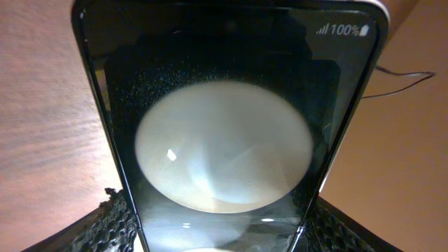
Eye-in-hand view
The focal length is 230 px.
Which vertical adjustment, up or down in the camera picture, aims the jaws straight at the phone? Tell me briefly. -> Up, in the camera frame.
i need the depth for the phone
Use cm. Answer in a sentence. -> I'd say 5.8 centimeters.
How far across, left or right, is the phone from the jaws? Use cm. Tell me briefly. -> Around 1.9 centimeters right.
